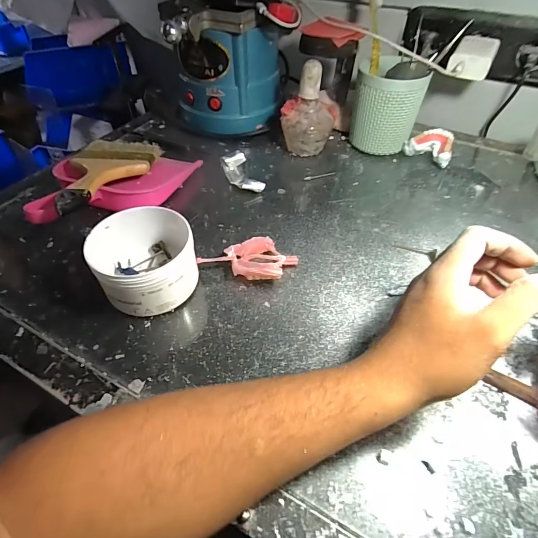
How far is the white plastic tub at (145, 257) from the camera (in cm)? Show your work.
Edge pixels: (85, 261), (197, 261)
Real span across the line of sight ≈ 10.9 cm
Apparent span = 197 - 85 = 112 px
Focal length ≈ 350 px
Depth = focal length × real span / apparent span = 350 × 10.9 / 112 = 34.1 cm
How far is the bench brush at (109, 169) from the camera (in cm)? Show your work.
Edge pixels: (54, 202), (160, 148)
Real span across the line of sight ≈ 14.5 cm
Apparent span = √((160 - 54)² + (202 - 148)²) = 119 px
Depth = focal length × real span / apparent span = 350 × 14.5 / 119 = 42.6 cm
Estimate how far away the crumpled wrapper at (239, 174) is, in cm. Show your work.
Edge pixels: (230, 153), (259, 193)
Real span across the line of sight ≈ 6.6 cm
Apparent span = √((259 - 230)² + (193 - 153)²) = 49 px
Depth = focal length × real span / apparent span = 350 × 6.6 / 49 = 47.1 cm
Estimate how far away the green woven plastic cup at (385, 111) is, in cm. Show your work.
Edge pixels: (400, 57), (364, 153)
Real span across the line of sight ≈ 14.9 cm
Apparent span = √((400 - 364)² + (153 - 57)²) = 103 px
Depth = focal length × real span / apparent span = 350 × 14.9 / 103 = 50.6 cm
